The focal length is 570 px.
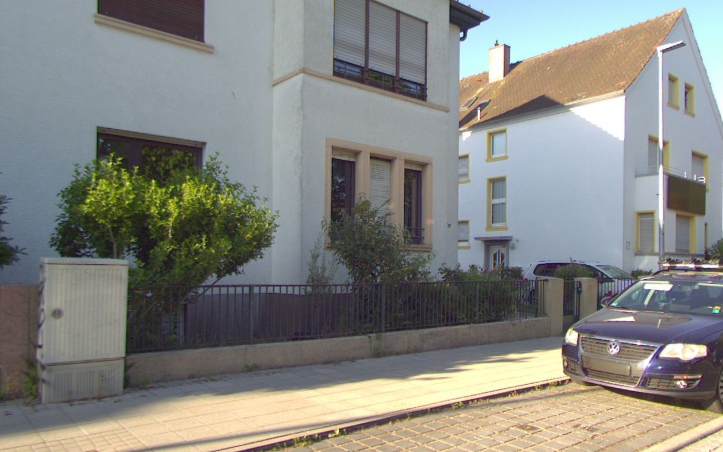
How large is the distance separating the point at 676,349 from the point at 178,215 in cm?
567

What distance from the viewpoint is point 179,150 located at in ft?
39.7

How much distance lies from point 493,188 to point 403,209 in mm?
14042

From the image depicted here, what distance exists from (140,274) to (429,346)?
4772 mm

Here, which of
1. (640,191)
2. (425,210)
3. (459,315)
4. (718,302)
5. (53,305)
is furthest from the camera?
(640,191)

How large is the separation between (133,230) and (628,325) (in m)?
5.87

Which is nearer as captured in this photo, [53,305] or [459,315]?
[53,305]

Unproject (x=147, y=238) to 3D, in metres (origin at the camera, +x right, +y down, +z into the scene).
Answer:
(-2.83, 0.16, 7.53)

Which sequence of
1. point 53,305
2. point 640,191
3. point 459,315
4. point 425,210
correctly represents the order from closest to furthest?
point 53,305 < point 459,315 < point 425,210 < point 640,191

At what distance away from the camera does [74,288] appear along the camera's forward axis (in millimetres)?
5544

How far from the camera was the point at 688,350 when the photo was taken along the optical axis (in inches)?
229

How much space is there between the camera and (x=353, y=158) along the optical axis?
444 inches

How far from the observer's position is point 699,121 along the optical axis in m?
24.6

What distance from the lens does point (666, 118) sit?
887 inches

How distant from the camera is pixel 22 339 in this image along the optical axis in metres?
5.56

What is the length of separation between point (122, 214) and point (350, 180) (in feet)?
16.7

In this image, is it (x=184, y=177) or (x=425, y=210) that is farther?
(x=425, y=210)

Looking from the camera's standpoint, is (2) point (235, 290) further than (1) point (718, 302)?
Yes

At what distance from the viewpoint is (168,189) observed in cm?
753

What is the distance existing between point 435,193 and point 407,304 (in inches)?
150

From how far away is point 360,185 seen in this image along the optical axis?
1112 centimetres

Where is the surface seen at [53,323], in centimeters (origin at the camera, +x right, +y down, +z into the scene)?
(-295, 90, 540)

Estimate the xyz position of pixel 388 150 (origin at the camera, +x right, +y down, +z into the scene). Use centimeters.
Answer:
(54, -145, 1156)
